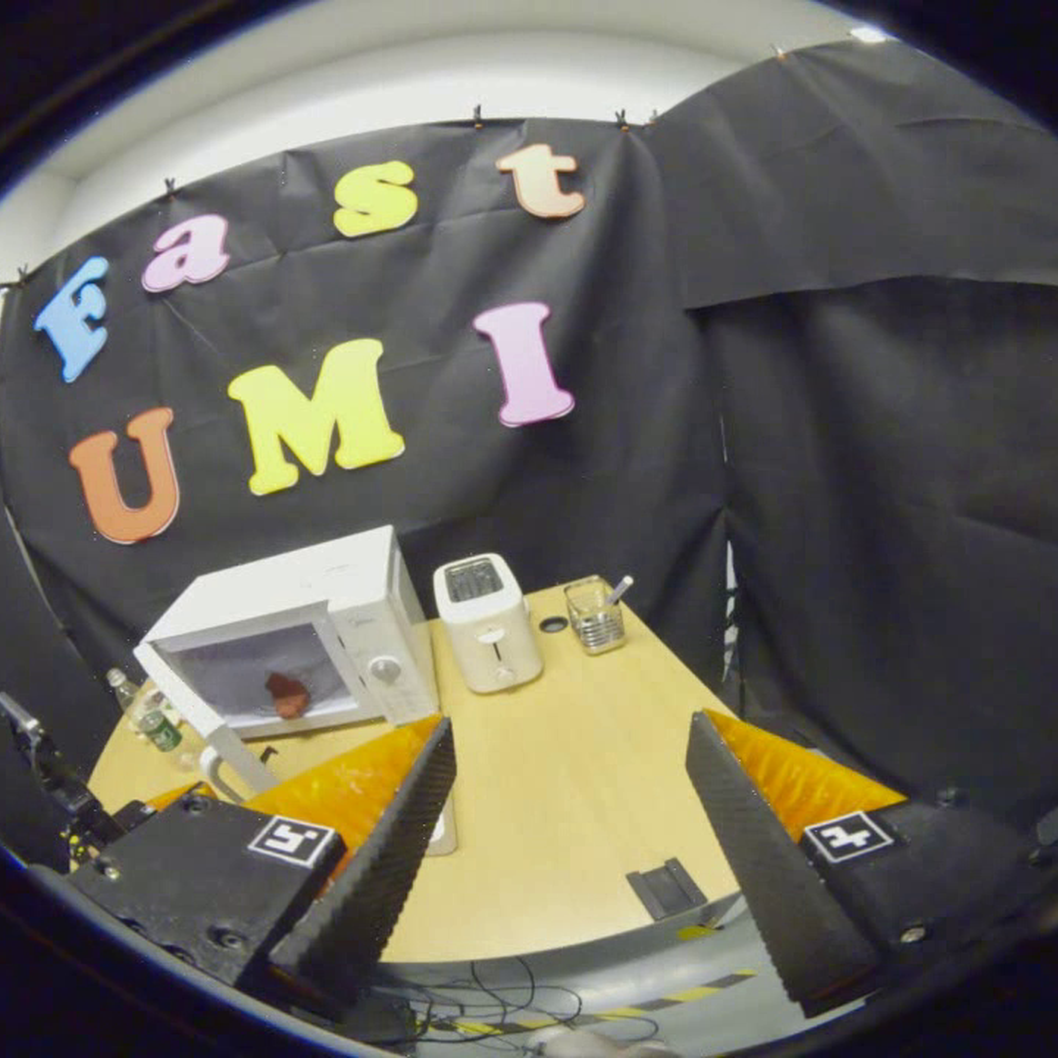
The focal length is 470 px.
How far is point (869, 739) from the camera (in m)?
0.752
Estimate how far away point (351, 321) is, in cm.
82.8
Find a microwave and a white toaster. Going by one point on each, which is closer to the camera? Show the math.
Microwave: at (307, 614), depth: about 55.4 cm
White toaster: at (478, 592), depth: about 69.9 cm
Compare the depths: 55.4 < 69.9
Answer: microwave
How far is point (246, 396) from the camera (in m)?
0.777
